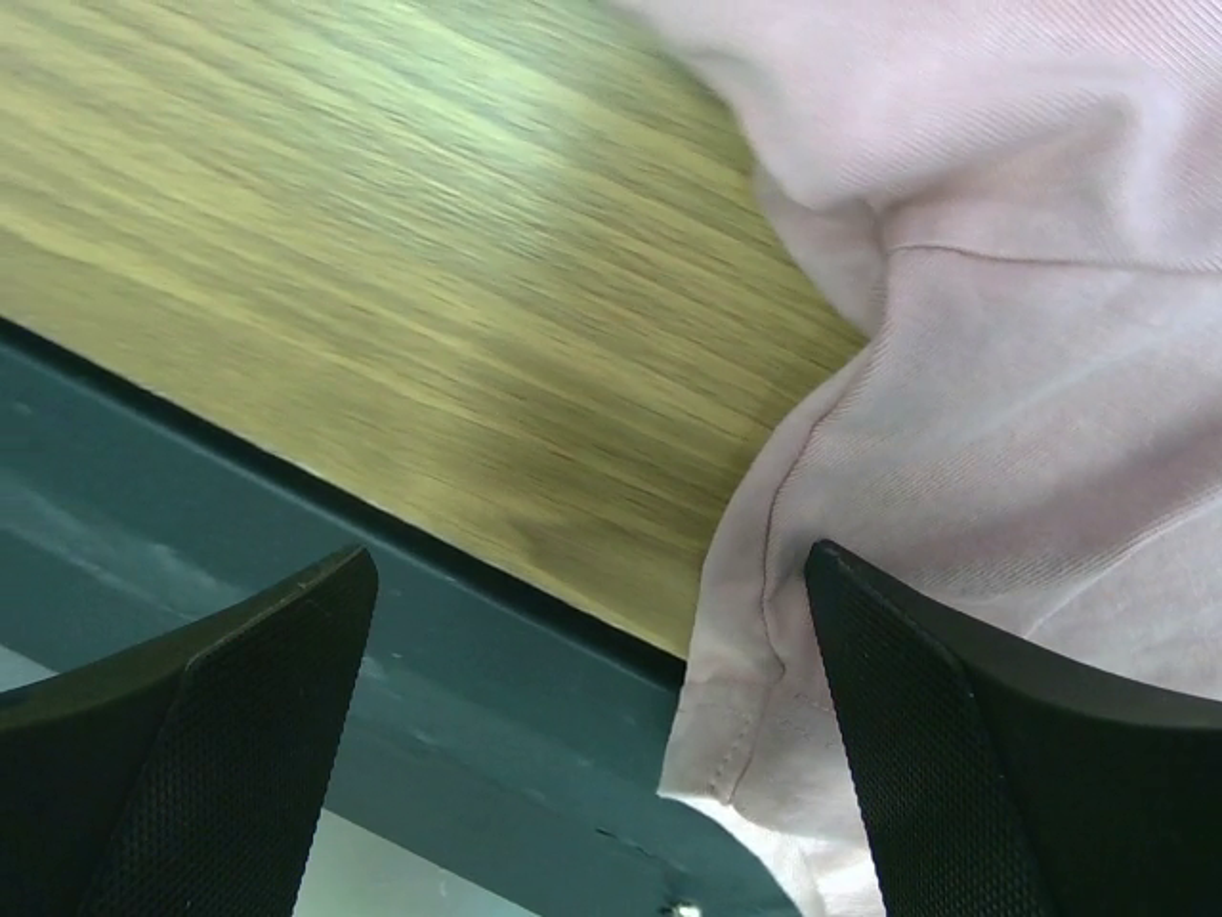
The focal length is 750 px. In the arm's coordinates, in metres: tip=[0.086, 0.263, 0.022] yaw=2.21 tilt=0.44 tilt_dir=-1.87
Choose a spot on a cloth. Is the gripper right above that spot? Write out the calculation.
Cloth: at (990, 172)
Spot straight below the gripper: (604, 524)
Offset right in the picture: about 0.060 m
Offset up in the picture: about 0.074 m
Picture right, in the arm's axes = (cos(yaw), sin(yaw)) = (cos(2.21), sin(2.21)) = (-0.597, 0.803)
Picture up, in the arm's axes = (-sin(yaw), cos(yaw)) = (-0.803, -0.597)
Move = offset right * picture right + offset up * picture up = 0.060 * (-0.597, 0.803) + 0.074 * (-0.803, -0.597) = (-0.095, 0.004) m
Target = tip + move = (0.086, 0.263) + (-0.095, 0.004) = (-0.009, 0.267) m
Distance to move = sqrt((-0.095)^2 + 0.004^2) = 0.095 m
Lined up (within 0.02 m)? 0.095 >= 0.02, so no
